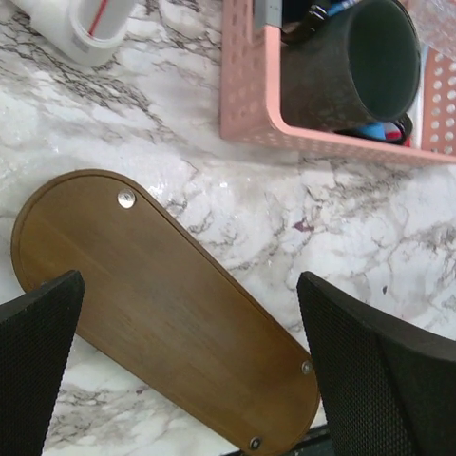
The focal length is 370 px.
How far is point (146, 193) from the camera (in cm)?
25.6
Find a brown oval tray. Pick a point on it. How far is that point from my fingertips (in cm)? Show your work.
Where the fingertips would meet: at (189, 279), depth ≈ 14.9 cm
Brown oval tray: at (166, 313), depth ≈ 26.9 cm
Ahead = object depth − fingertip depth = 26.9 − 14.9 = 12.0 cm
Right of the fingertips ≈ -2.2 cm
Down from the fingertips ≈ 3.9 cm
Total distance = √(ahead² + right² + down²) = √(12.0² + (-2.2)² + 3.9²) = 12.8 cm
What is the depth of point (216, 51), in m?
0.304
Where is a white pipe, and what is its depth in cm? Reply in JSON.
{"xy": [65, 21], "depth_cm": 21.6}
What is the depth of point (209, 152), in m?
0.307
